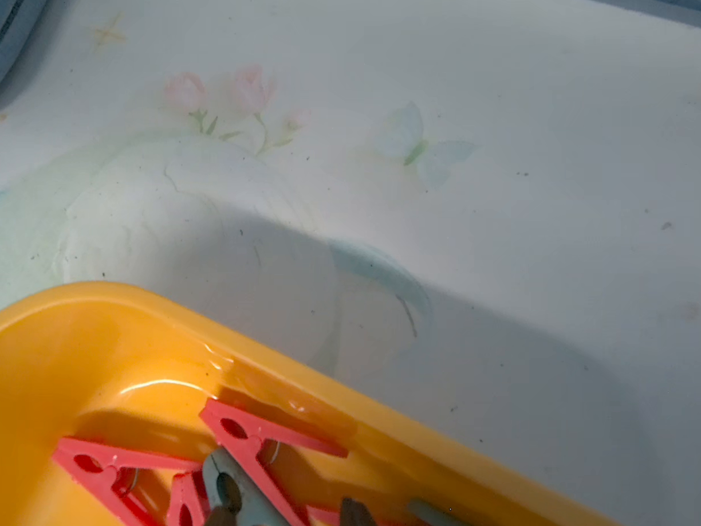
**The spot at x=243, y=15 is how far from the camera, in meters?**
0.237m

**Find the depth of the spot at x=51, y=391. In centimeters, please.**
11.8cm

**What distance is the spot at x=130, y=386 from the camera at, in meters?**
0.144m

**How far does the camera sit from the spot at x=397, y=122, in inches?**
8.4in

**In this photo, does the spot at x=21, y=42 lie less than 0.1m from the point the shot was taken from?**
No

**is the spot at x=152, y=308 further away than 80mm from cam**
Yes

